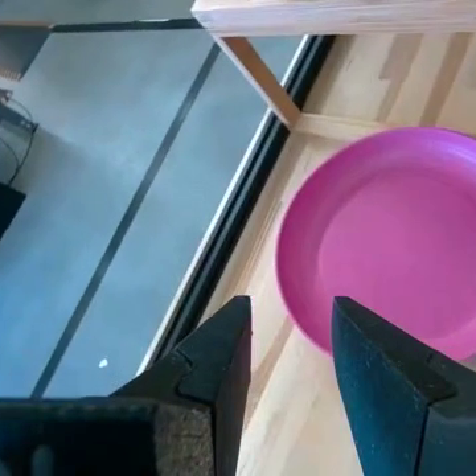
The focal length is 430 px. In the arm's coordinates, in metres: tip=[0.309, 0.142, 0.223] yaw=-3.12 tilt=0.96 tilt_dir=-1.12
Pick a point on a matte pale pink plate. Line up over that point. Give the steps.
Matte pale pink plate: pixel (411, 233)
Where the gripper would land: (454, 408)
Gap right in the image ≈ -0.003 m
Gap up in the image ≈ 0.130 m
Image right, in the arm's axes = (cos(yaw), sin(yaw)) = (cos(-3.12), sin(-3.12)) = (-1.000, -0.022)
Image up, in the arm's axes = (-sin(yaw), cos(yaw)) = (0.022, -1.000)
Move = gap right × image right + gap up × image up = -0.003 × (-1.000, -0.022) + 0.130 × (0.022, -1.000) = (0.006, -0.130) m
New position = tip + move = (0.309, 0.142) + (0.006, -0.130) = (0.315, 0.012) m
Length of the move = √(0.006² + (-0.130)²) = 0.130 m
Lined up to begin with (within 0.02 m)? 0.130 ≥ 0.02, so no
